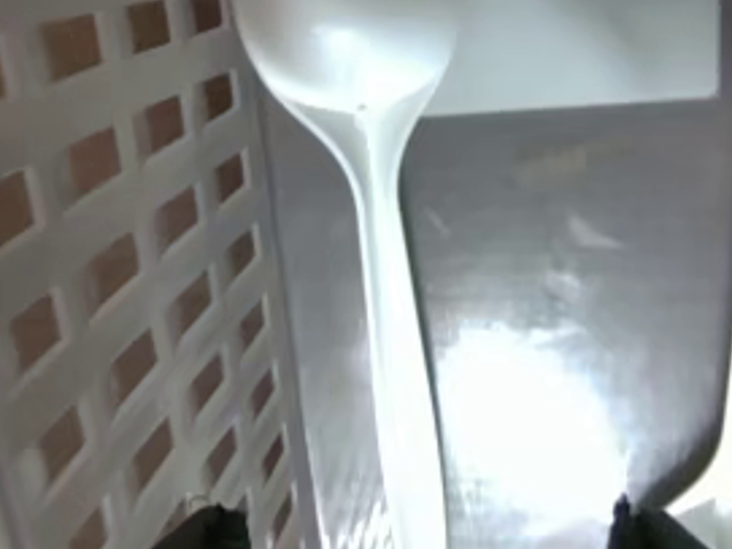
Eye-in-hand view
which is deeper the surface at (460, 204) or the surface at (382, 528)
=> The surface at (382, 528)
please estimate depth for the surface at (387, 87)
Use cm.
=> 14.8 cm
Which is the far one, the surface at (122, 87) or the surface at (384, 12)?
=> The surface at (384, 12)
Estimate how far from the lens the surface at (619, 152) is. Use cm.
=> 15.3 cm
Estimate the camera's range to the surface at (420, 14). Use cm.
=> 14.4 cm
